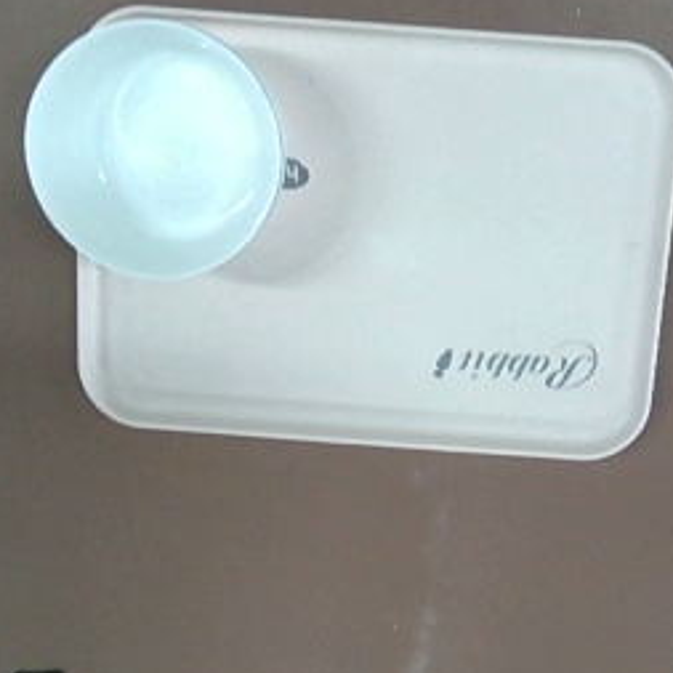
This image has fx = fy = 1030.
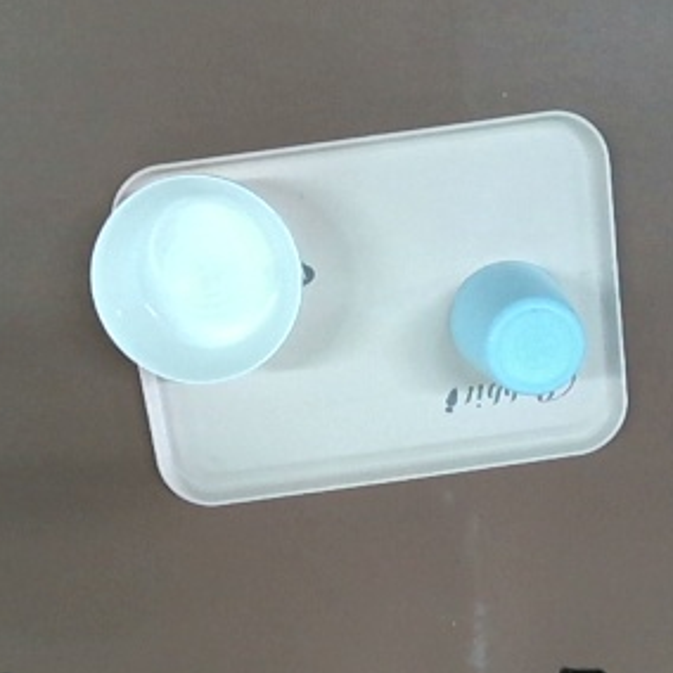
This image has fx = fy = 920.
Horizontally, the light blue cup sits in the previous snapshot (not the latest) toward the left.
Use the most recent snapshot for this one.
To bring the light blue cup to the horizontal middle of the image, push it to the left.
